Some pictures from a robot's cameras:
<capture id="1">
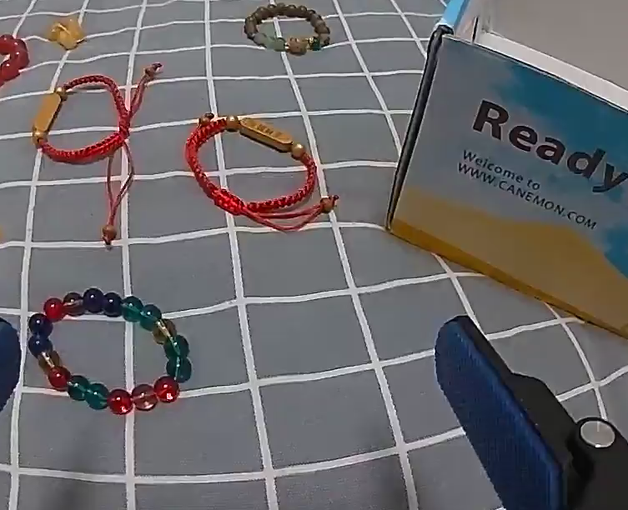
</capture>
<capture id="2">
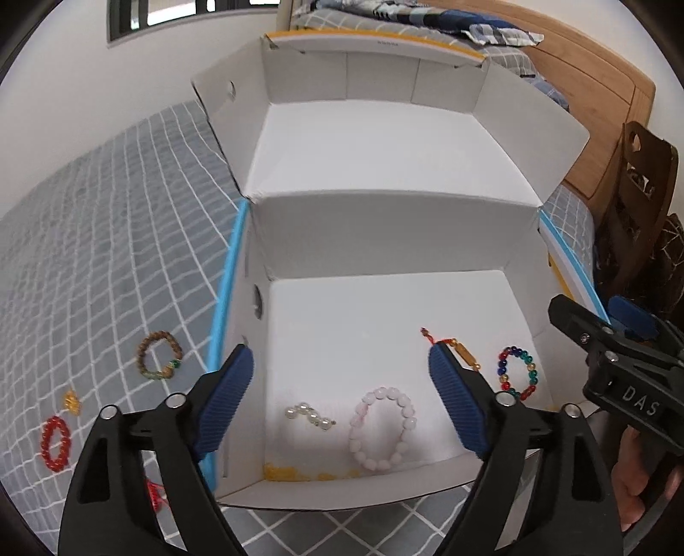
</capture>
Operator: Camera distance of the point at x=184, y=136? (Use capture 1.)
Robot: around 0.258 m
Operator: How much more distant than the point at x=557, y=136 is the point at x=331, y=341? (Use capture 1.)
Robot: around 0.040 m
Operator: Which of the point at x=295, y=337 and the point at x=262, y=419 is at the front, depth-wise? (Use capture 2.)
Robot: the point at x=262, y=419
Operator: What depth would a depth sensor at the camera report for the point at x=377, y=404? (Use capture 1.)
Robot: around 0.193 m
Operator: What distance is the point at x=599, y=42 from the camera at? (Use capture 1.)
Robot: around 0.326 m
